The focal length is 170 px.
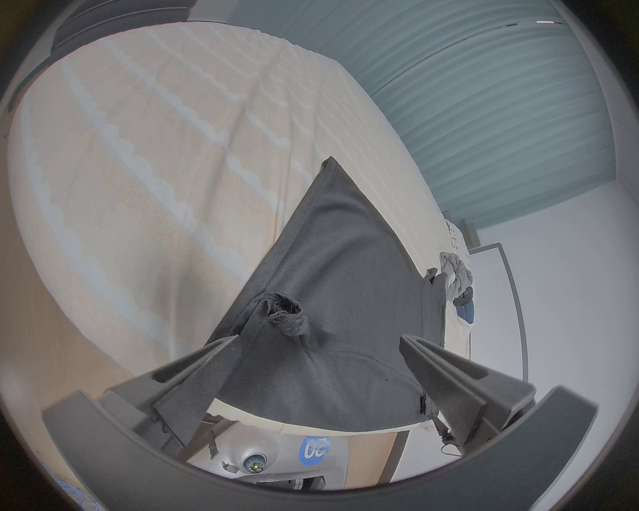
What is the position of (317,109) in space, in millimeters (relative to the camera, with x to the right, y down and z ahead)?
(-3, -294, 284)

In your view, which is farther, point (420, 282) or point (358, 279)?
point (420, 282)

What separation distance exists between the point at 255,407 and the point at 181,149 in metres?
0.225

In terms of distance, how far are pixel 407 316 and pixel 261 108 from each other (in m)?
0.424

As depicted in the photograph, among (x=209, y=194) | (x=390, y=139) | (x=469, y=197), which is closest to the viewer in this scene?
(x=209, y=194)

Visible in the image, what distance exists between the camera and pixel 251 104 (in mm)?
177

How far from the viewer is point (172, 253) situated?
0.100 meters

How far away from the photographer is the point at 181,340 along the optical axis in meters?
0.091

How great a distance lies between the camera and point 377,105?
42.82 inches

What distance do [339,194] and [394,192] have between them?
29.0cm

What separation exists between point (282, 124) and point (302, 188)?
10.6cm

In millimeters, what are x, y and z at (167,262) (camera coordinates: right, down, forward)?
(-104, 5, 96)

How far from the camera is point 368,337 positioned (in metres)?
0.208

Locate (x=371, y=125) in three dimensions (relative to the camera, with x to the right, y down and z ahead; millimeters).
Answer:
(196, -485, 532)

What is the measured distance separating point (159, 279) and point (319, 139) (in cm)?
29.1

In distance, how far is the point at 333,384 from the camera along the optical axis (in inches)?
6.01

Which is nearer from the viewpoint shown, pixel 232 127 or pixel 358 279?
pixel 232 127

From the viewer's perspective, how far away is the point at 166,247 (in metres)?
0.097

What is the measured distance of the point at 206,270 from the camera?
0.377 ft

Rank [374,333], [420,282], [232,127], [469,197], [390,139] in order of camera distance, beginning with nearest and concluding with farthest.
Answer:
[232,127]
[374,333]
[420,282]
[390,139]
[469,197]

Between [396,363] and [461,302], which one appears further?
[461,302]

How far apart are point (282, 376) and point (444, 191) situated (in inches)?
77.28

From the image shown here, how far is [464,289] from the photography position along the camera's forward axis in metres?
0.601
